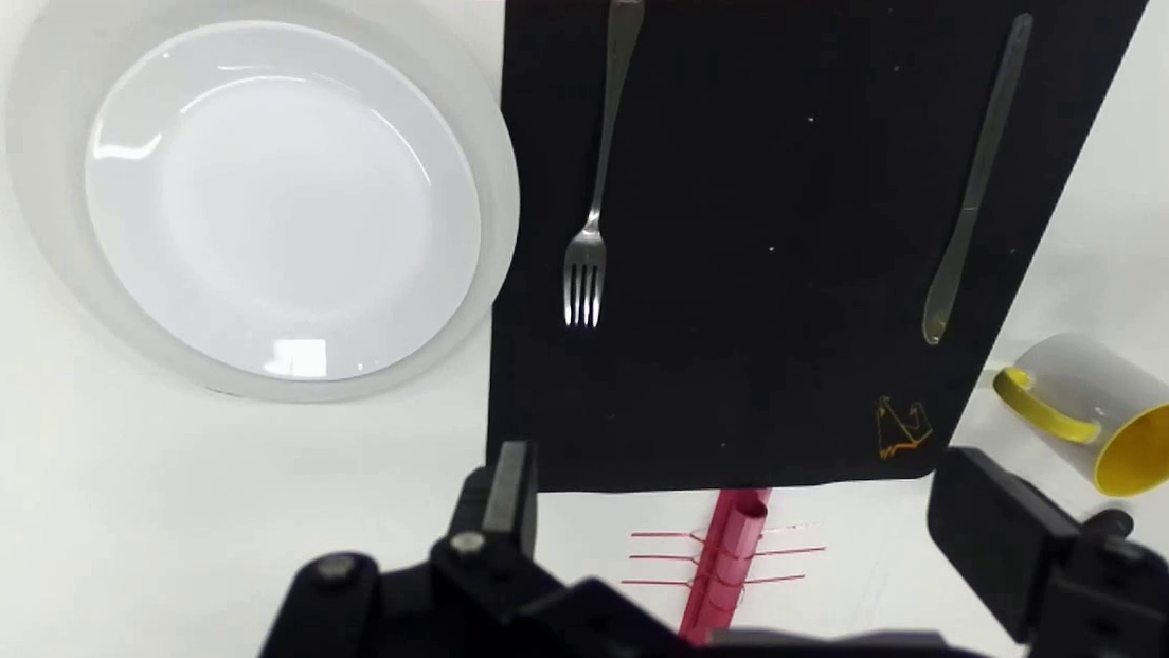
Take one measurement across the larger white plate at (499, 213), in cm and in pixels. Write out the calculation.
Actual span ≈ 24.3 cm
Edge pixels: (18, 201), (518, 201)
Apparent span = 518 - 18 = 500 px
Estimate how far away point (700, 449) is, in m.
0.54
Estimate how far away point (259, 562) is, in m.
0.52
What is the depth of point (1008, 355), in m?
0.55
